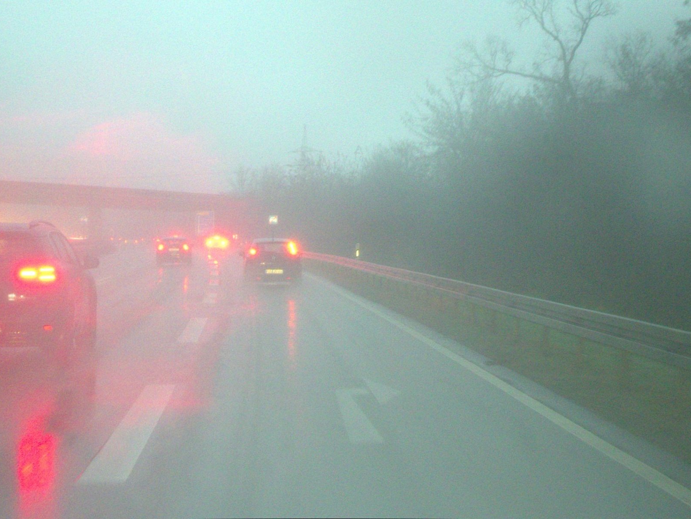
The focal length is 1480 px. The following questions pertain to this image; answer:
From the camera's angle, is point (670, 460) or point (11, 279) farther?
point (11, 279)

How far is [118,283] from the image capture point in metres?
15.5

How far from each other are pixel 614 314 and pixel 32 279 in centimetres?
2725

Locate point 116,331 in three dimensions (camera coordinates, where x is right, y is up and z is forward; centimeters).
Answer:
(-240, -75, 1547)

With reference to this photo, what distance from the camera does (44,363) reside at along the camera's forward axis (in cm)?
1521

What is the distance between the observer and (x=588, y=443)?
10965 millimetres

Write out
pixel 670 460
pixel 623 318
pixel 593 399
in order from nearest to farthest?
pixel 670 460 → pixel 593 399 → pixel 623 318

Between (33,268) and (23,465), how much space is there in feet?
6.58

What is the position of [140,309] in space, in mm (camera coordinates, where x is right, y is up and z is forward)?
(-2169, -529, 15608)

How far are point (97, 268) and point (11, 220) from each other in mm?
1016

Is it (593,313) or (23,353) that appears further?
(593,313)

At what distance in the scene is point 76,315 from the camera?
1536cm

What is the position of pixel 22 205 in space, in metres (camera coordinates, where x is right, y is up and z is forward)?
(-3.35, 0.56, 15.31)

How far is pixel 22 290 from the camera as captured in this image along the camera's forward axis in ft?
50.0

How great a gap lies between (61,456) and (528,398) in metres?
4.83

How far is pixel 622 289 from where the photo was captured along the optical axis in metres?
42.0

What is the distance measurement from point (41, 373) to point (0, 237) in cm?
146

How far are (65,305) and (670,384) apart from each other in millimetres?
6584

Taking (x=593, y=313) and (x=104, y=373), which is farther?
(x=593, y=313)

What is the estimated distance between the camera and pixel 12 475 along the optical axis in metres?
15.1

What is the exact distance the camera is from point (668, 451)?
10.7 m

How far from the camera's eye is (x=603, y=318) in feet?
131

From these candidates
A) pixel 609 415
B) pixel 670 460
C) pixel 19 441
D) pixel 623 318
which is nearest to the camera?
pixel 670 460
